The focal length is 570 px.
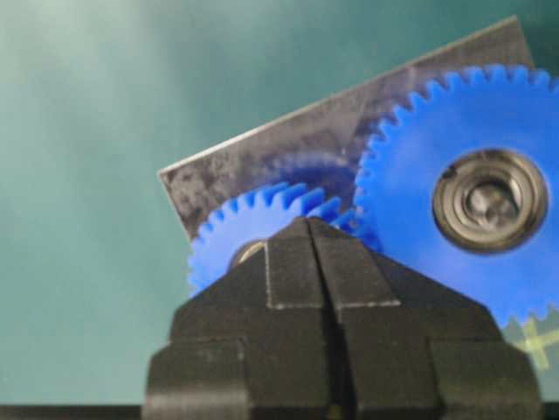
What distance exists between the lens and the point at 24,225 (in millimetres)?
275

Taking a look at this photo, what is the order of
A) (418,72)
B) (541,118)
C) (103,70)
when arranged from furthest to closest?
(103,70) → (418,72) → (541,118)

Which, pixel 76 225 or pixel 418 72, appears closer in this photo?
pixel 418 72

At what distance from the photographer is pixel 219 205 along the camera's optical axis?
233 millimetres

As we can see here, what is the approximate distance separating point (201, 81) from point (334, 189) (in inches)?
2.90

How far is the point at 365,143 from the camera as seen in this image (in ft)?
0.709

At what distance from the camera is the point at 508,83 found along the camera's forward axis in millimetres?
165

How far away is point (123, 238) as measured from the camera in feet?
0.876

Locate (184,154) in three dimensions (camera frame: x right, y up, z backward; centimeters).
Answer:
(-4.0, 2.8, -25.0)

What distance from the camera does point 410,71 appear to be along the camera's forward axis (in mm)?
208

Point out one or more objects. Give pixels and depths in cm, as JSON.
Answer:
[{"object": "small gear", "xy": [228, 231], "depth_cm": 19.3}, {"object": "larger gear", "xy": [476, 197], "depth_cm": 17.4}]

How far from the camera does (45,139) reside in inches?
10.28

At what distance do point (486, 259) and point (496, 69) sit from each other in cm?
5.8

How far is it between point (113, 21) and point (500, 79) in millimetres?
160

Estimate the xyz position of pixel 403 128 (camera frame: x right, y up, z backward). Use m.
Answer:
(0.039, 0.028, -0.174)

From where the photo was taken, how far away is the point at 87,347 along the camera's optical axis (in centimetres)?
28.8
